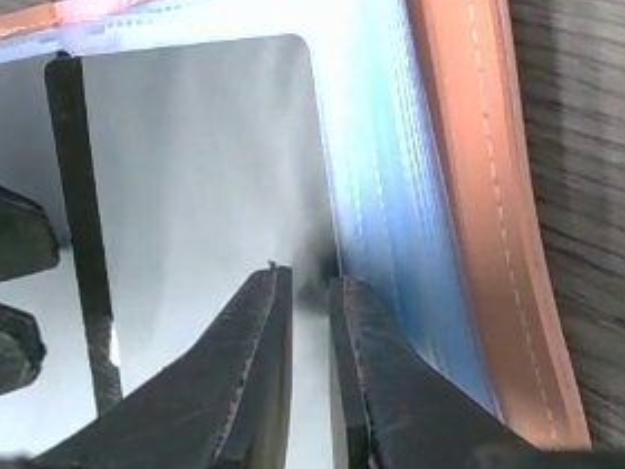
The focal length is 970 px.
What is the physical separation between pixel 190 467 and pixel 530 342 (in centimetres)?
6.9

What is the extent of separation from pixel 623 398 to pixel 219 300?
6.8cm

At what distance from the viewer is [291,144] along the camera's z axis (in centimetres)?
15.1

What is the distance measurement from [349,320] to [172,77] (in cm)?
6.1

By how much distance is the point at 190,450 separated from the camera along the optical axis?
81mm

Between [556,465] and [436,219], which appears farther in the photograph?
[436,219]

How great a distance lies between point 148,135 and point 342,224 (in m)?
0.042

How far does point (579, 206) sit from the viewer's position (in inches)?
5.23

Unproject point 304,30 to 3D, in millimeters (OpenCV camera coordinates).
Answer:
(-1, -31, 144)

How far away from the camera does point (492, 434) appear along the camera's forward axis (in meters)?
0.087

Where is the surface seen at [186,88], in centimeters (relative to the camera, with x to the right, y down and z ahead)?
(-2.1, -2.5, 16.1)

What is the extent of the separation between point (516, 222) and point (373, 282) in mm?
26

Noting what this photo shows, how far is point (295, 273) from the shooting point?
15.6 centimetres

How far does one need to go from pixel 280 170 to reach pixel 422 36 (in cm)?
3.4

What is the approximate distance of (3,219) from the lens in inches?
7.13

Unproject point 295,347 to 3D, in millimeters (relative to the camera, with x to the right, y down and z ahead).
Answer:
(-3, 18, 159)

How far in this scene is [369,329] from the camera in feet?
0.388

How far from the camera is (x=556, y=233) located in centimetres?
13.5

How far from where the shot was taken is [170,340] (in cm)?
17.6
